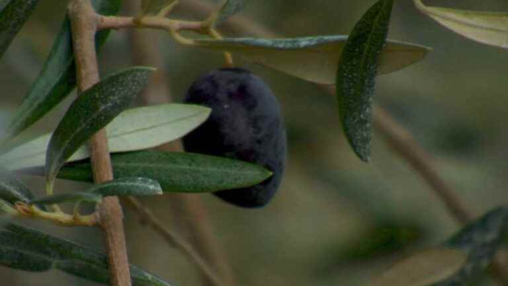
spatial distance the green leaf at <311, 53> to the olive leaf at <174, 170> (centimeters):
2.8
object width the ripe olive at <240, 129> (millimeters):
16
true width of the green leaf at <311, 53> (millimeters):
6
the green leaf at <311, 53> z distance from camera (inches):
10.7
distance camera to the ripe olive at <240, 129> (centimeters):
28.0
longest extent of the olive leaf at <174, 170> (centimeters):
3.9
